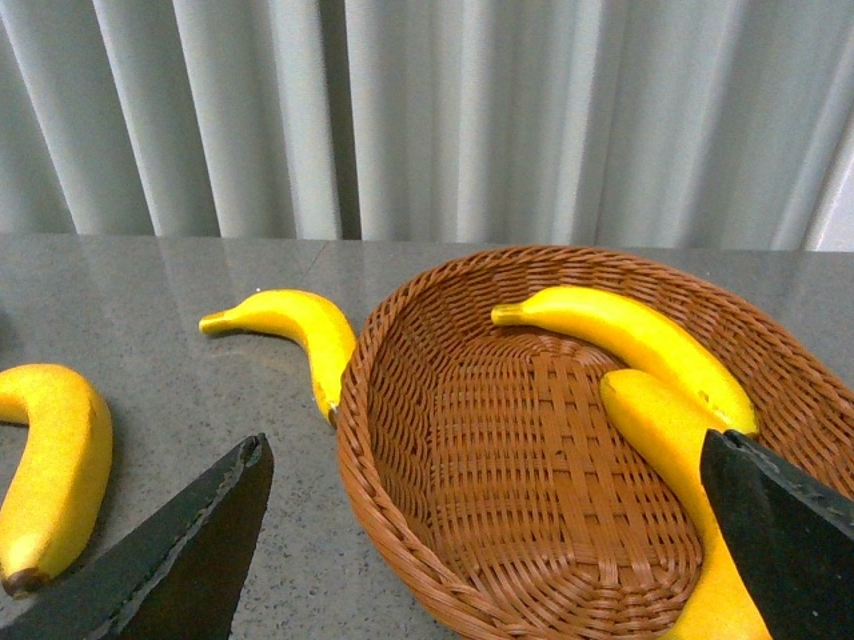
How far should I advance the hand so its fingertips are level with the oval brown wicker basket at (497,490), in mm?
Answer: 125 mm.
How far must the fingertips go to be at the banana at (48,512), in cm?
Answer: 24.5 cm.
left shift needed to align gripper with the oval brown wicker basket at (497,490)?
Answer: No.
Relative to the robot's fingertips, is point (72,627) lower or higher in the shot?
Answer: Lower.
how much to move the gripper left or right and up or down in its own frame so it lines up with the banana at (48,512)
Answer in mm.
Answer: 186 mm left, then 129 mm down.
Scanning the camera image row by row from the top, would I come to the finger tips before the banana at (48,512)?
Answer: Yes.
